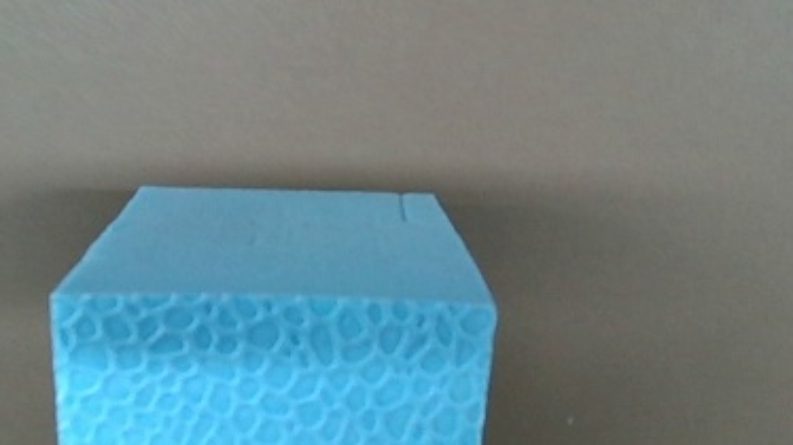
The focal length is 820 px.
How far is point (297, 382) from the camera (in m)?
0.121
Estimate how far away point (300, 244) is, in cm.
14.5
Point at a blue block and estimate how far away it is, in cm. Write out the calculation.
Position in the image: (274, 352)
Edges: (61, 428), (483, 425)
Size in the image = sqrt((483 - 61)**2 + (428 - 425)**2) = 422 px
Physical size ~ 6.3 cm
Depth = focal length * physical size / size in the image = 820 * 6.3 / 422 = 12.2 cm
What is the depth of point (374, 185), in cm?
18.8
